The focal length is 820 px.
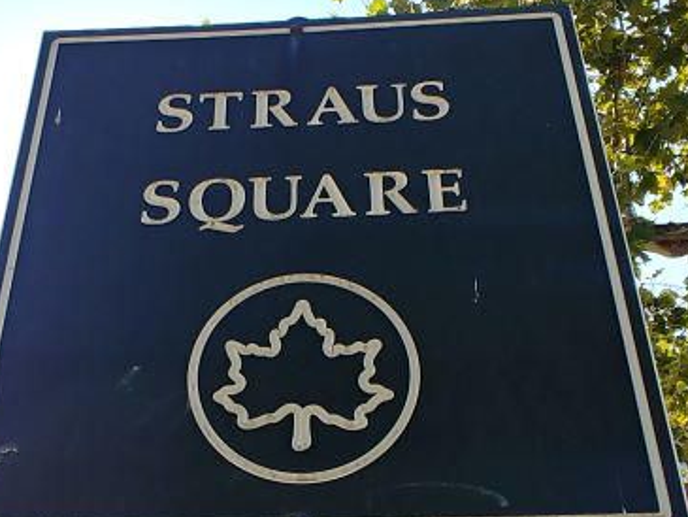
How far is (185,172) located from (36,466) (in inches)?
36.4

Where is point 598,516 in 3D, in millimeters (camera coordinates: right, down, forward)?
(505, 514, 1616)

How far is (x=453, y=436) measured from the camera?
5.73 feet

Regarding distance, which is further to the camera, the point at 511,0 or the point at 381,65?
the point at 511,0

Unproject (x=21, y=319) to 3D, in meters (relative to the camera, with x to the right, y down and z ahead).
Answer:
(-0.79, 0.15, 1.96)

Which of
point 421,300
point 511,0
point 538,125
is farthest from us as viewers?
point 511,0

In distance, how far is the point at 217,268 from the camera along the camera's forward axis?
2.04 metres

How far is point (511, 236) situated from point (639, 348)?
1.40 feet

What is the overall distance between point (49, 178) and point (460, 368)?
123cm

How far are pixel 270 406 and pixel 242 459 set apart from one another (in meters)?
0.13

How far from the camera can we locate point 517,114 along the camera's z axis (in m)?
2.41

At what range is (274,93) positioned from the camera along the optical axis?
2.49 m

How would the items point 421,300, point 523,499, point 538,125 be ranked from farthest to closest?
1. point 538,125
2. point 421,300
3. point 523,499

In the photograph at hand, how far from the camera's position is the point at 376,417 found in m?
1.77

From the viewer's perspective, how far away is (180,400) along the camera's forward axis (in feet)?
5.91

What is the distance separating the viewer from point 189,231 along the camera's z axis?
2.14 m

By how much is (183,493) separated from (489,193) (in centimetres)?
111

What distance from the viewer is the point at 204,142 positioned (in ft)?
7.76

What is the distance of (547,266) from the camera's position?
6.72 ft

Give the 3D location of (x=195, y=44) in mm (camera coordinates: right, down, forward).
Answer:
(-474, -667, 2644)

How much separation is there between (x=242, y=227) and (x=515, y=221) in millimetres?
704

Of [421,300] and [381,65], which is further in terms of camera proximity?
[381,65]

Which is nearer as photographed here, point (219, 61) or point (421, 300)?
point (421, 300)
